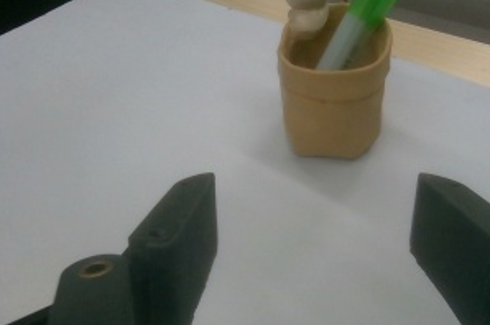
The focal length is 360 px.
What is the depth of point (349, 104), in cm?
20.6
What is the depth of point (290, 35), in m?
0.22
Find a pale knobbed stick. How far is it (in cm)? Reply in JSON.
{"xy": [306, 5], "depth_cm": 21.4}
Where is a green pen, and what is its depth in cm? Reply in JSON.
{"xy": [364, 18], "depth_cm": 20.5}
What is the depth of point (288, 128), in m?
0.24
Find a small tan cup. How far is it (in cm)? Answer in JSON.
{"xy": [334, 100], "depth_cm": 20.3}
